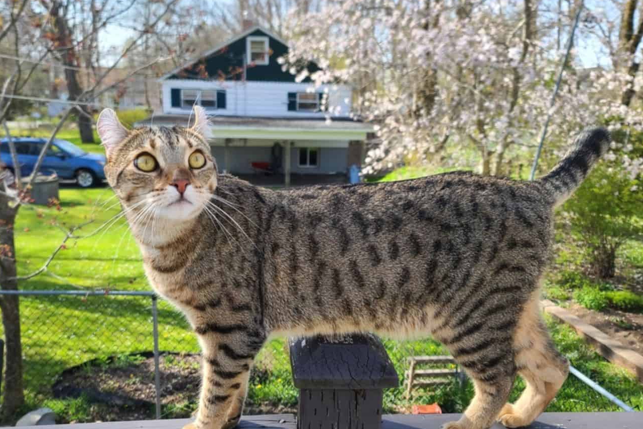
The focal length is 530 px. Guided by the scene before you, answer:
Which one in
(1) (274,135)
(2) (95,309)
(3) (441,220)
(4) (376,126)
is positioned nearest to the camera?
(3) (441,220)

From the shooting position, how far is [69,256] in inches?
404

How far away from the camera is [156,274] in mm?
2020

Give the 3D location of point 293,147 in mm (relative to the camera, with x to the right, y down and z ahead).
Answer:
(-1104, -2558, 20384)

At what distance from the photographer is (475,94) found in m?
8.76

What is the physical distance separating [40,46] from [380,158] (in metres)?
8.80

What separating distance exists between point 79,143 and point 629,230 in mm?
24098

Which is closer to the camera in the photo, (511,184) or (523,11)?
(511,184)

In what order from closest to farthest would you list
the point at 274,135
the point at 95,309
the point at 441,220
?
the point at 441,220, the point at 95,309, the point at 274,135

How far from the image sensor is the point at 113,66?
15.6ft

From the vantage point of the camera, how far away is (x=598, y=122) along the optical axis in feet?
27.0

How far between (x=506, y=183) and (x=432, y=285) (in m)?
0.49

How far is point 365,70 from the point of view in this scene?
1077cm

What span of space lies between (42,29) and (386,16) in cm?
660

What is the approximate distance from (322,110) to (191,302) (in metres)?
11.2

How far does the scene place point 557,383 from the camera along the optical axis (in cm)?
211

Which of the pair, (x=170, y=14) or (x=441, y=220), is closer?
(x=441, y=220)

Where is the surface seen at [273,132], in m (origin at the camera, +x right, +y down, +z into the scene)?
(-1.47, -2.53, 16.28)

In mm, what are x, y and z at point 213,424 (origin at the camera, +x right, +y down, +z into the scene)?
(-364, 707, 1760)

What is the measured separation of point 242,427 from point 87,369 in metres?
4.61

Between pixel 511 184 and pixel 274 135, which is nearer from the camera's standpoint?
pixel 511 184

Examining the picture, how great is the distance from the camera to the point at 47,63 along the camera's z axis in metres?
4.57

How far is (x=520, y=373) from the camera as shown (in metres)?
2.20
